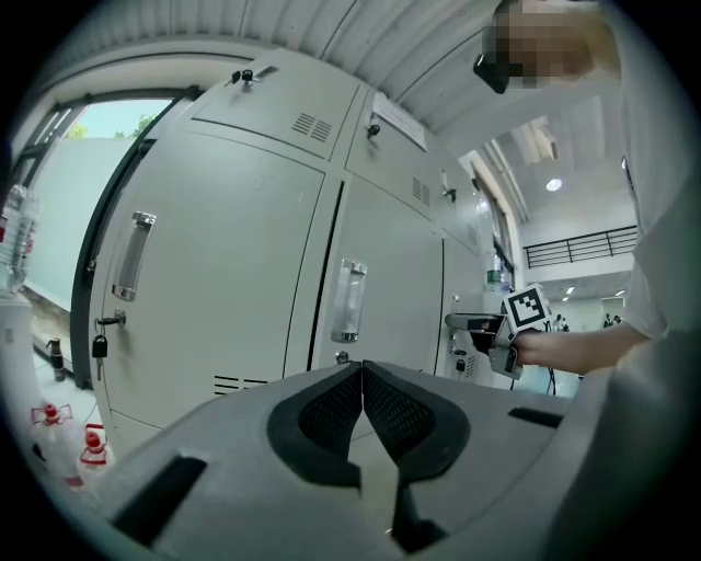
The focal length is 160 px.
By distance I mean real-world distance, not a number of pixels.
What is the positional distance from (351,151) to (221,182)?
0.780 ft

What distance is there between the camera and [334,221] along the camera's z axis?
0.245 m

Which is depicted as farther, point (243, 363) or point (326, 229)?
point (326, 229)

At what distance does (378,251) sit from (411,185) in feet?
0.730

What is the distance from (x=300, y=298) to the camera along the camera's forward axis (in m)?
0.211

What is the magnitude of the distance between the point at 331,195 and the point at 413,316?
26.0cm

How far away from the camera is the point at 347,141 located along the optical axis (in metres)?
0.277

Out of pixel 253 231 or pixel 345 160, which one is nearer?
pixel 253 231

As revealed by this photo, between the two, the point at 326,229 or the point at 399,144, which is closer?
the point at 326,229

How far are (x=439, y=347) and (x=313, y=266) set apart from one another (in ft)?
1.087

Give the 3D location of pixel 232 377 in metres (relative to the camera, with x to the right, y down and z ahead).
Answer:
(-0.149, 0.118, 0.158)

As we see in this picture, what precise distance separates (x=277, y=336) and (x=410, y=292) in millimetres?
237

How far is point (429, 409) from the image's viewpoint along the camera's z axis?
53 millimetres

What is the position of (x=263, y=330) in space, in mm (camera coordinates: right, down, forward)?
(-112, 61, 184)

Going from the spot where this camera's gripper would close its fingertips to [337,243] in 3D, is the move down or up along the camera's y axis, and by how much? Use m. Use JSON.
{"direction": "up", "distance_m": 0.108}

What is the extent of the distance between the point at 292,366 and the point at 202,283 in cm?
15.3

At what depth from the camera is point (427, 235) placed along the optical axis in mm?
361

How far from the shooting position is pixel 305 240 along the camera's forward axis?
221mm

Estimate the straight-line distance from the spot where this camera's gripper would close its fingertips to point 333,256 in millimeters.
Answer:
153

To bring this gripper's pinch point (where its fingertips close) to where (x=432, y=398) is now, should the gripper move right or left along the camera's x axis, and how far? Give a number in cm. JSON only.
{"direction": "right", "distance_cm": 2.6}

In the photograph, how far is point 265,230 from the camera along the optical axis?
0.195 meters

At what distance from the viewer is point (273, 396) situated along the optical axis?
0.208 ft

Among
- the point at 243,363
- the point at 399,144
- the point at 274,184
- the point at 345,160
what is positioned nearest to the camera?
the point at 243,363

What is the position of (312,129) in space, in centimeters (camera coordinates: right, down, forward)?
(-7.9, -28.2, 24.0)

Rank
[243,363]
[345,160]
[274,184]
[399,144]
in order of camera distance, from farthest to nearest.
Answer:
[399,144]
[345,160]
[274,184]
[243,363]

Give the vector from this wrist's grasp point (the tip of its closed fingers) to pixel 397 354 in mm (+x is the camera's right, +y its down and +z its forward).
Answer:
(66, 75, 161)

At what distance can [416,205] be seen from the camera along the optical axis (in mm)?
357
